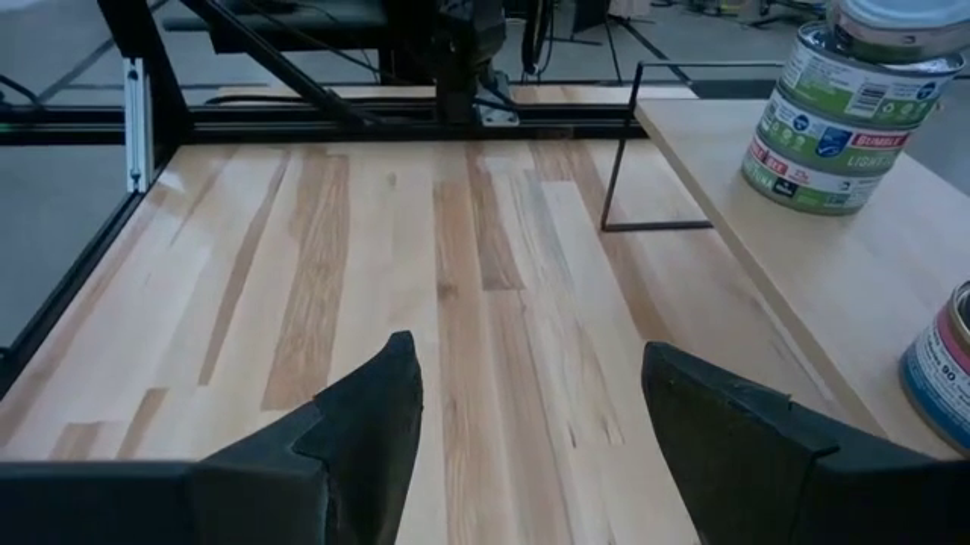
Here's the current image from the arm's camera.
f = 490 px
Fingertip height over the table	24.1 centimetres
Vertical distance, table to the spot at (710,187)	14.8 centimetres
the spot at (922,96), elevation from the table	23.0 centimetres
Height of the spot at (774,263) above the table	14.7 centimetres
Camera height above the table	32.9 centimetres
